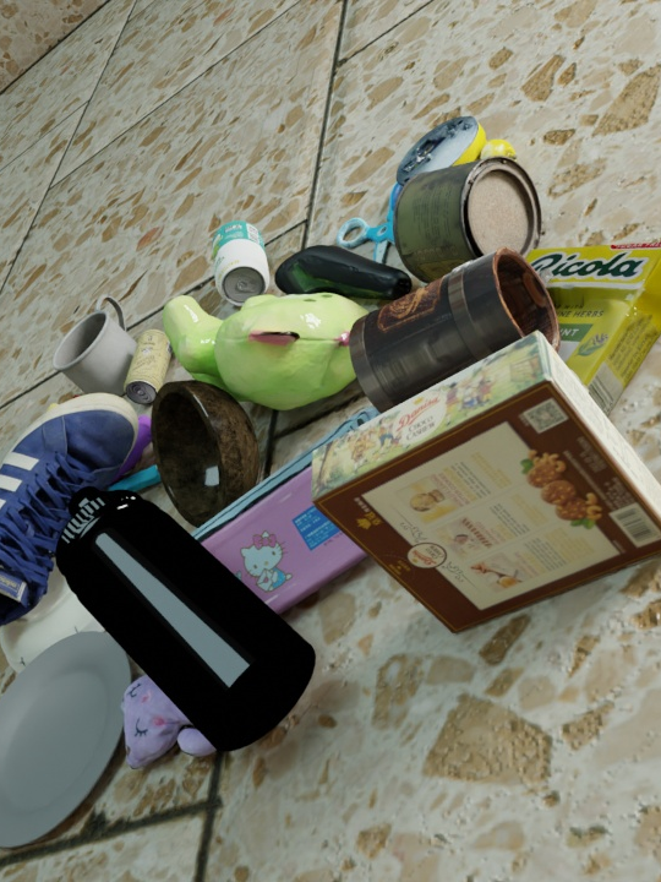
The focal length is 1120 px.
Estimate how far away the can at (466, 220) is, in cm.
86.5
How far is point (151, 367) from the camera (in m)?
1.148
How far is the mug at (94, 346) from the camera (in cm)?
123.7
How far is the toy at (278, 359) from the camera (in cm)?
93.3
